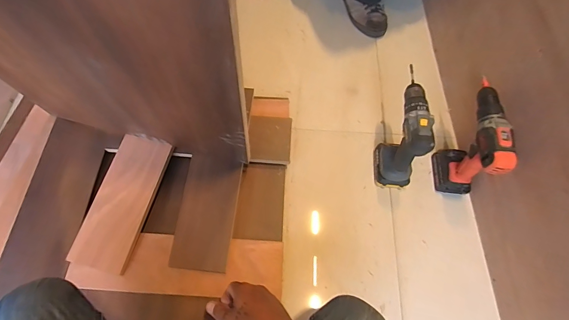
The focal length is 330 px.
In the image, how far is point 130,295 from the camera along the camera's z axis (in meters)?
0.682

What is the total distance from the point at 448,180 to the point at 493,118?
0.188m

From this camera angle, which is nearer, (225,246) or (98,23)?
(98,23)

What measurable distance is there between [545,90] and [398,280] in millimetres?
467

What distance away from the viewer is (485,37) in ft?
2.611

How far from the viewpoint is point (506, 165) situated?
0.658m

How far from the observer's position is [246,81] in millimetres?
959

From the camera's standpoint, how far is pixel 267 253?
719 millimetres

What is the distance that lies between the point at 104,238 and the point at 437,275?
0.740m

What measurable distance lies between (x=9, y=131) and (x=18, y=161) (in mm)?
115

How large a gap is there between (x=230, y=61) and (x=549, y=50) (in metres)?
0.587

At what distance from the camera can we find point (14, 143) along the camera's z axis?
770 mm

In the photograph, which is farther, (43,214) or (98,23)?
(43,214)

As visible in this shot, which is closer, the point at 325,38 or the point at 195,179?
the point at 195,179

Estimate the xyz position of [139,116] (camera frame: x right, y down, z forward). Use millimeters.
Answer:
(-282, -84, 630)

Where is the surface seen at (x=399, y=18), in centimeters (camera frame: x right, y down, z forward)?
(37.6, -46.3, 110.8)

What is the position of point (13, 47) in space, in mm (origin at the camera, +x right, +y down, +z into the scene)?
(-404, -168, 478)

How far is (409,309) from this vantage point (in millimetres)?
723

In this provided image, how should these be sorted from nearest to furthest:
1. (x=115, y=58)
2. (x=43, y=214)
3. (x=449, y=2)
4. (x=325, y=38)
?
(x=115, y=58) < (x=43, y=214) < (x=449, y=2) < (x=325, y=38)

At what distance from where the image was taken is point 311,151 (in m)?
0.881

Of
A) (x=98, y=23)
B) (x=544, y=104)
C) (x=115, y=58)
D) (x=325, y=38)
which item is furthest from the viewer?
(x=325, y=38)

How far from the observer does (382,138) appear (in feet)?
2.974

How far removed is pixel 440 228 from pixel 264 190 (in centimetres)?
42.9
